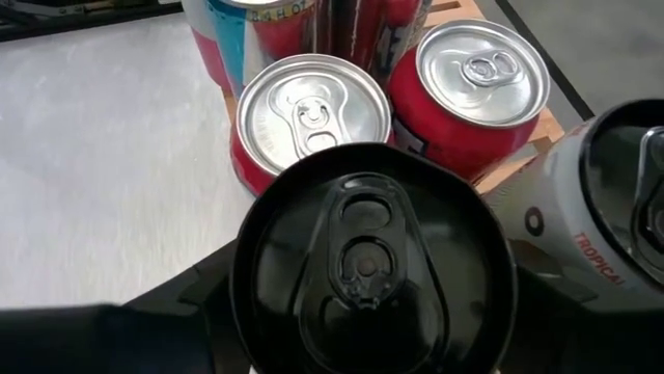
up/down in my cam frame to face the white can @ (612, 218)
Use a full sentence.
Seen from the hand camera, aiming at the white can @ (612, 218) calls for a shift up.
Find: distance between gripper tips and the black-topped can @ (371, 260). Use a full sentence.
The Euclidean distance from the gripper fingertips to the black-topped can @ (371, 260) is 0.037m.
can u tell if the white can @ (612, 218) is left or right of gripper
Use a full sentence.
To line up with the white can @ (612, 218), the gripper must shift right.
